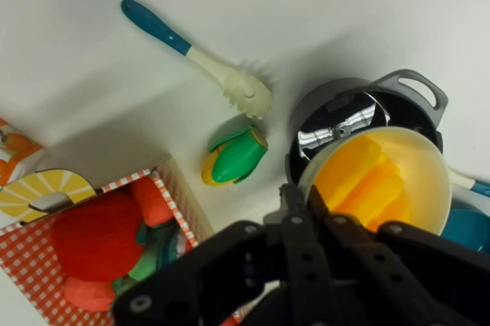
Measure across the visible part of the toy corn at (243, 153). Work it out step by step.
Real size ≈ 8.0 cm
Endpoints: (201, 178), (266, 141)
Apparent size = √((266 - 201)² + (178 - 141)²) = 75 px
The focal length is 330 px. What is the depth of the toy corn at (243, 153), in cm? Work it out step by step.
Distance from the camera = focal length · real size / apparent size = 330 · 8.0 / 75 = 35.2 cm
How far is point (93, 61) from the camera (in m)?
0.328
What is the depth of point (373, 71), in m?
0.319
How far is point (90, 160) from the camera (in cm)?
36.9
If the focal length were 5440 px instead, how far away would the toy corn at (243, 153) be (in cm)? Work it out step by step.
Distance from the camera = focal length · real size / apparent size = 5440 · 8.0 / 75 = 580.3 cm
